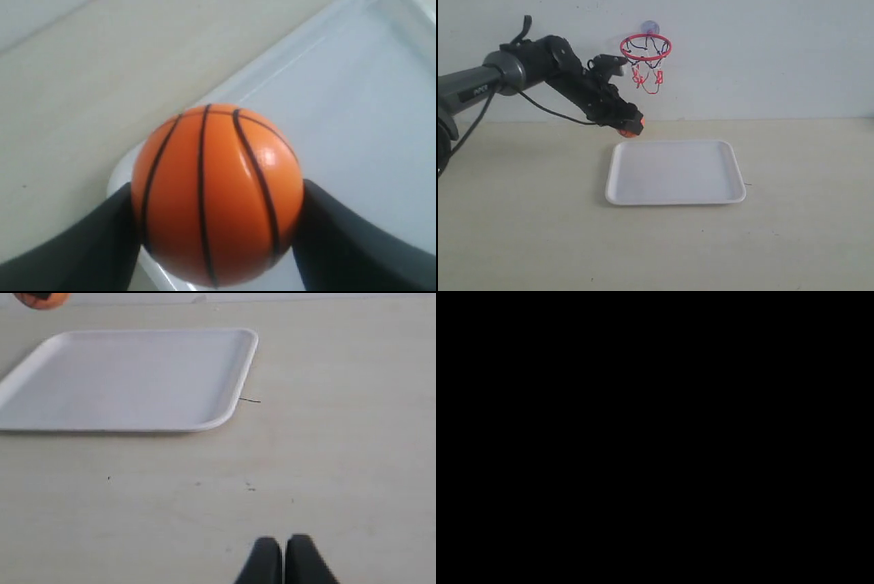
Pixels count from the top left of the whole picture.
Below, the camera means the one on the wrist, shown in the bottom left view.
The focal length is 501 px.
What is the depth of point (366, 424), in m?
0.43
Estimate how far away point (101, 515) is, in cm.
36.7
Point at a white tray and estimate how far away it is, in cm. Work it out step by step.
Location: (113, 377)
Edge pixels: (1, 380), (245, 380)
Apparent span = 245 - 1 = 244 px
Actual span ≈ 25.5 cm
Distance from the camera = focal length * actual span / apparent span = 501 * 25.5 / 244 = 52.4 cm
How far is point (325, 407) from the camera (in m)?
0.46
